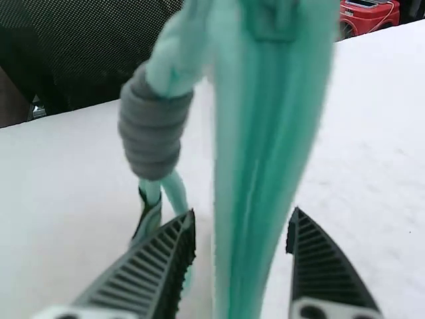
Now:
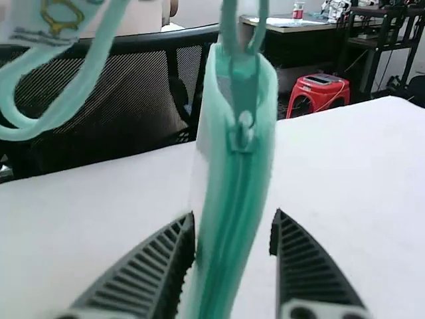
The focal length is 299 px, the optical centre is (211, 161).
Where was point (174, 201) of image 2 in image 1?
[199, 138]
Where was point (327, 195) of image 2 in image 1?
[371, 128]
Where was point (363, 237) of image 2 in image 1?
[411, 173]
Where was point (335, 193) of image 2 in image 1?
[380, 125]
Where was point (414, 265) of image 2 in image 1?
out of view
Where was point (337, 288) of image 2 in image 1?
on the gripper
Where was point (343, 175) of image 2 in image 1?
[391, 104]
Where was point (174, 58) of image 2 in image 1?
out of view
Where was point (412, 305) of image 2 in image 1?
out of view
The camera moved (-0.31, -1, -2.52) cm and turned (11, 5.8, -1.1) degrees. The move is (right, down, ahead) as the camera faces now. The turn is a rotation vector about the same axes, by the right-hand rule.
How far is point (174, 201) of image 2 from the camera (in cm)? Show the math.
In image 1: (199, 138)
Lens distortion: small
Corrected for the turn = (199, 138) rotated by (-11, -5.8, 1.1) degrees = (168, 195)
Disparity in x = 168 − 174 = -6 px, too small to triangulate
Depth ≈ 37.9 cm
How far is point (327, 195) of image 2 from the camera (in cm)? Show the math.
In image 1: (371, 128)
Lens distortion: small
Corrected for the turn = (371, 128) rotated by (-11, -5.8, 1.1) degrees = (334, 188)
Disparity in x = 334 − 327 = 7 px, too small to triangulate
Depth ≈ 35.7 cm
